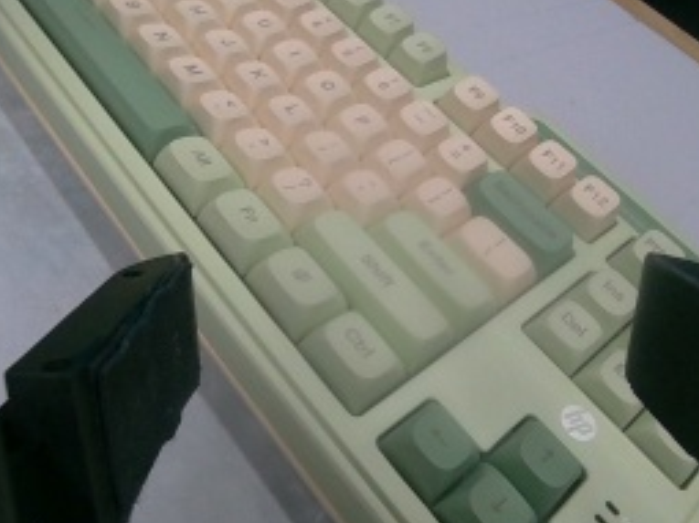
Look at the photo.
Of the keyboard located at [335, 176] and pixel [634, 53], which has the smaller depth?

It's the keyboard located at [335, 176].

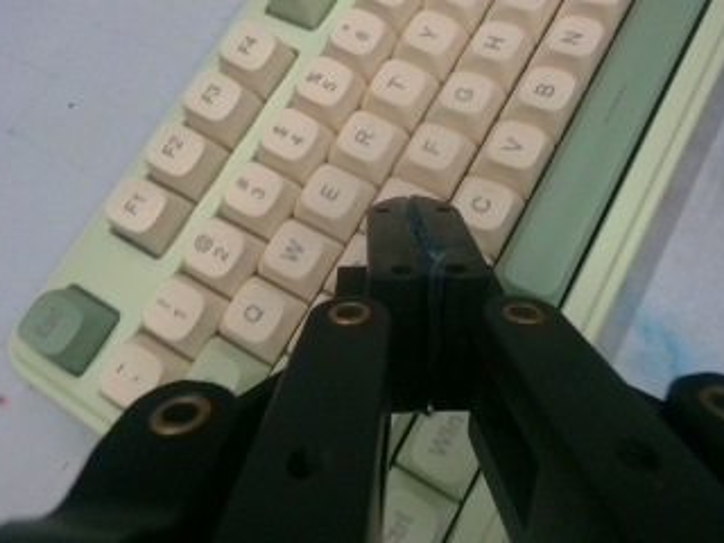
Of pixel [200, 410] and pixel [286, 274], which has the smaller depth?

It's pixel [200, 410].

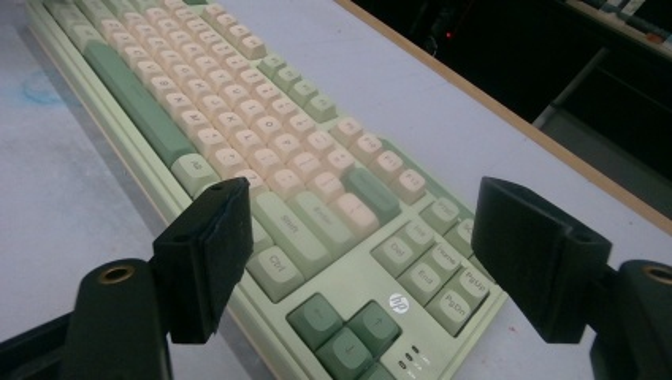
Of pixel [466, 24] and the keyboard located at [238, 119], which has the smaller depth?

It's the keyboard located at [238, 119].

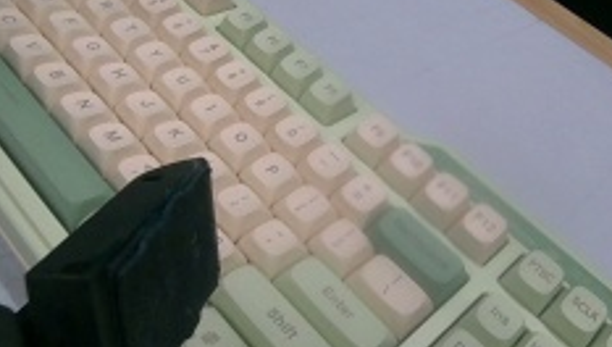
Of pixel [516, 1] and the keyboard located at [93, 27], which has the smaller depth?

It's the keyboard located at [93, 27].

